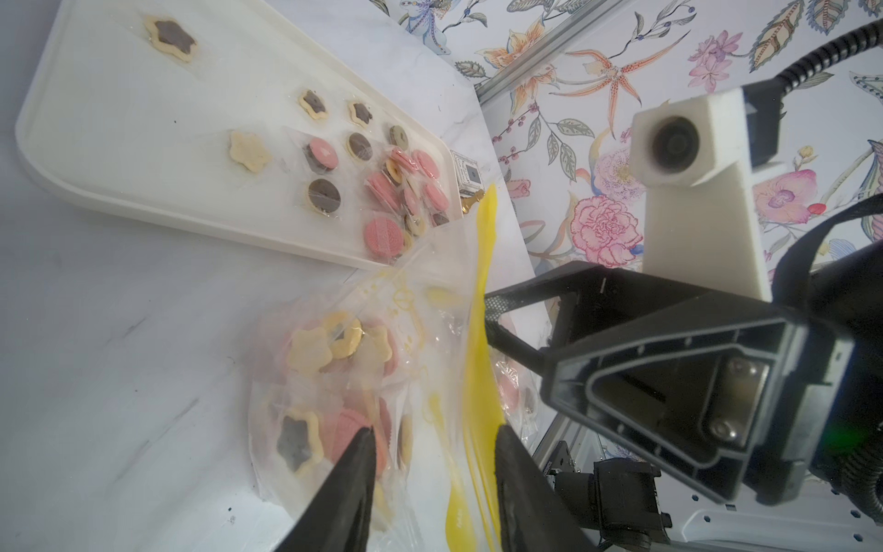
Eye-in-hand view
fingertip distance (the white tray seen at (127, 117)) = 25.9 cm
